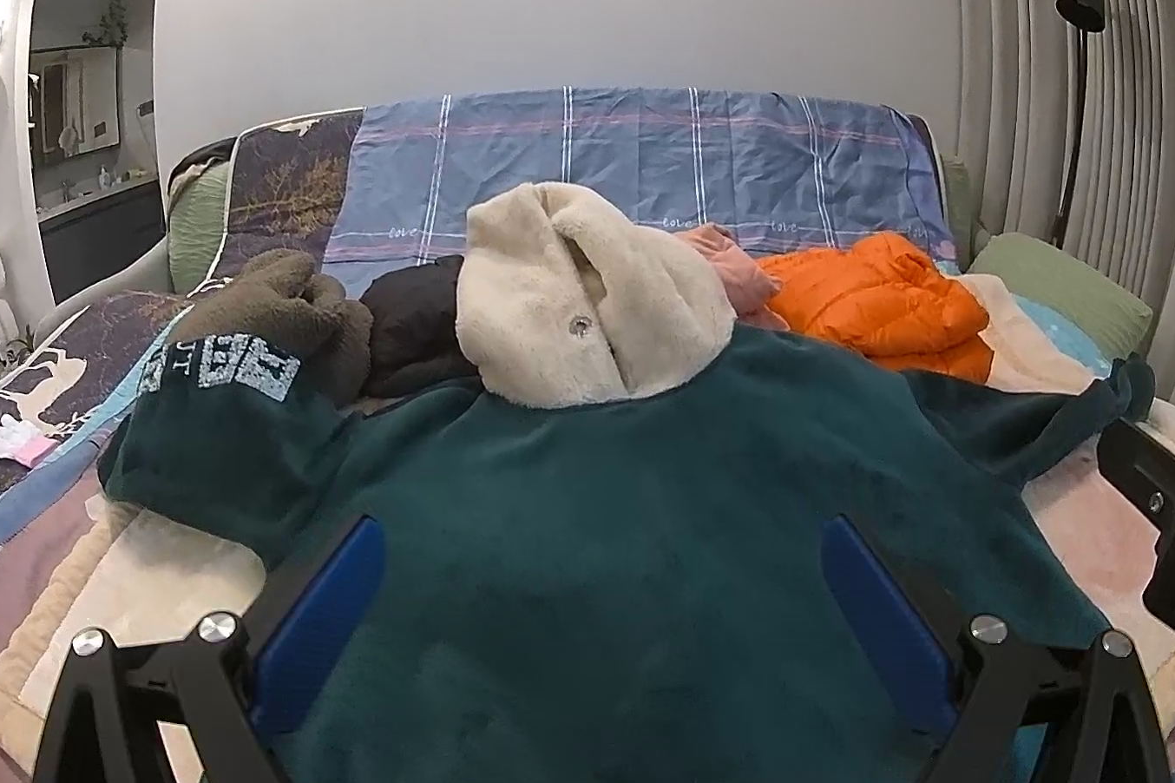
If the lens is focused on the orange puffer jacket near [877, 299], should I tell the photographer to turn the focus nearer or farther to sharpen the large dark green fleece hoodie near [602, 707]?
Nearer.
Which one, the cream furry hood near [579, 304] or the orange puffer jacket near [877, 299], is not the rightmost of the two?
The cream furry hood.
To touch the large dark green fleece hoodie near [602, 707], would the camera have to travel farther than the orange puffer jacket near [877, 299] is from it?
No.
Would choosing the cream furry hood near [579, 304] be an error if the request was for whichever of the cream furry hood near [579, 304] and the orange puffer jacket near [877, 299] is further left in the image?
No.
